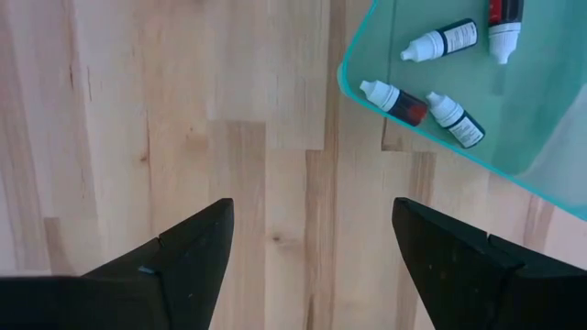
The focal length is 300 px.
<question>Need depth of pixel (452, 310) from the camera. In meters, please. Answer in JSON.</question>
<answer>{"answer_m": 0.079}</answer>
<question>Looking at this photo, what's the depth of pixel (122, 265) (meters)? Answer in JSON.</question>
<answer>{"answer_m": 0.061}</answer>
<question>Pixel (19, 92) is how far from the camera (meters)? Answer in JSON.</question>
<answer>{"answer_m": 0.216}</answer>
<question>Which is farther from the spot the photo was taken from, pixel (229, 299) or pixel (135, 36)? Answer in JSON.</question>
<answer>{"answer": "pixel (229, 299)"}</answer>
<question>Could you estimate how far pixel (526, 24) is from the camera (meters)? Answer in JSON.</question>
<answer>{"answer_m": 0.210}</answer>
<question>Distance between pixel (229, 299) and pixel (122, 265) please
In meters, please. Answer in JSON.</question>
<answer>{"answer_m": 0.215}</answer>
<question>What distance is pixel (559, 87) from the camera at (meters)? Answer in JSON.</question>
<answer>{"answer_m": 0.219}</answer>
